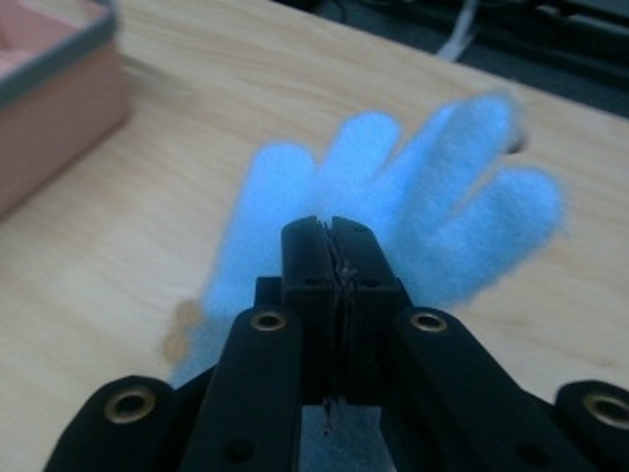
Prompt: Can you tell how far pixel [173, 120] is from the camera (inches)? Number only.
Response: 13.7

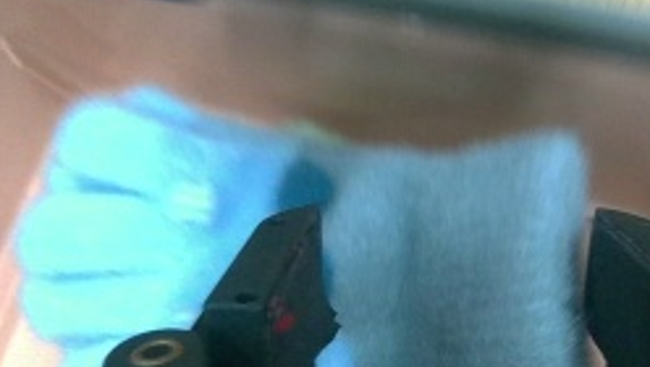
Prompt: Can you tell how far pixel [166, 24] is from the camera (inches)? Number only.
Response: 6.8

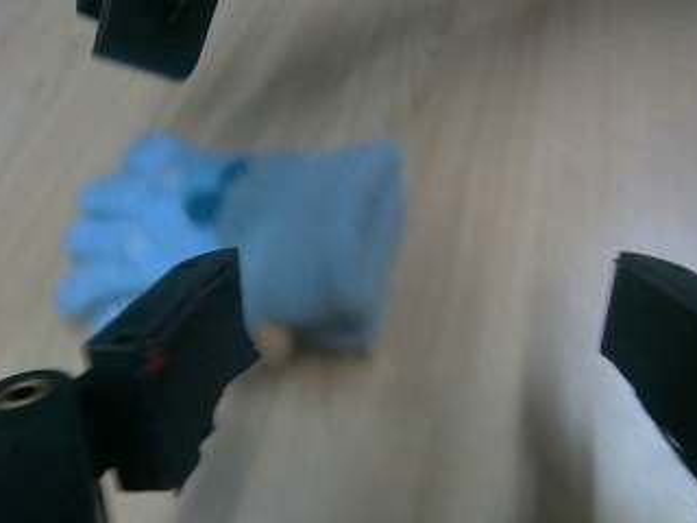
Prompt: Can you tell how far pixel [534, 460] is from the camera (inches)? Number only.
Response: 4.6

